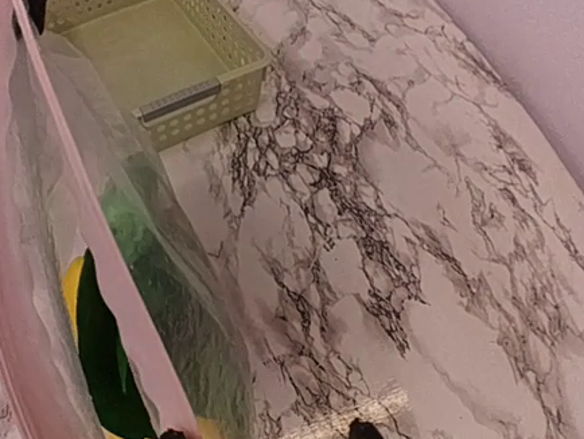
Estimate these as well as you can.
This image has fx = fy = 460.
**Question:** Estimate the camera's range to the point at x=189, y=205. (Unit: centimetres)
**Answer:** 44.7

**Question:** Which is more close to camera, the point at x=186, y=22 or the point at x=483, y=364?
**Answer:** point at x=483, y=364

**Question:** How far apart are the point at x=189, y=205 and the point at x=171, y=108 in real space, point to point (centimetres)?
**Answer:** 9.7

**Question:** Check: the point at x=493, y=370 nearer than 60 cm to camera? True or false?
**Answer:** true

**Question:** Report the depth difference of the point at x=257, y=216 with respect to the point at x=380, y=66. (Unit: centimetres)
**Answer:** -12.5

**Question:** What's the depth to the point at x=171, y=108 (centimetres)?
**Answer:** 41.0

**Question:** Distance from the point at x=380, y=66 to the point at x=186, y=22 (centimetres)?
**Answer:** 26.6

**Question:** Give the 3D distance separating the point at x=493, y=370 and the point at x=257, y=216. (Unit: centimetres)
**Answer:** 27.2

